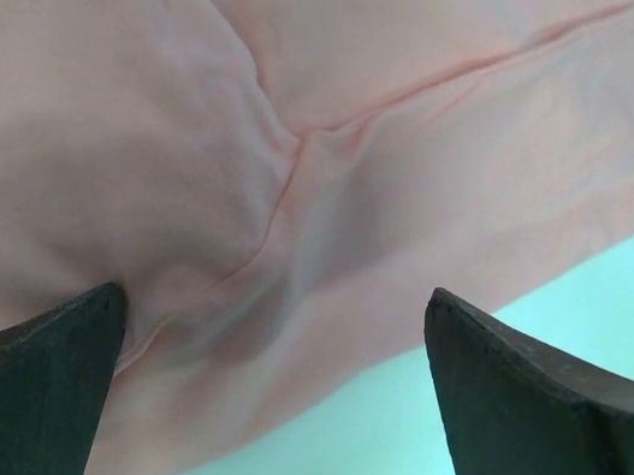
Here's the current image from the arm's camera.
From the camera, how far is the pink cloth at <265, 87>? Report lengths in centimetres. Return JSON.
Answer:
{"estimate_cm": 15}
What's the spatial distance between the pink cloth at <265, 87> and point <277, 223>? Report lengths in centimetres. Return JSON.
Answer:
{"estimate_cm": 4}
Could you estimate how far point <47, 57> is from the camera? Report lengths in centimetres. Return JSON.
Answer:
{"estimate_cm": 12}
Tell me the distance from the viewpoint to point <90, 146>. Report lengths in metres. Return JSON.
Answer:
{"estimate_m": 0.13}
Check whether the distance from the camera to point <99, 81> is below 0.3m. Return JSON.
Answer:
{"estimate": true}
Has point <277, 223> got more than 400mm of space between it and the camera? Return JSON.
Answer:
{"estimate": false}
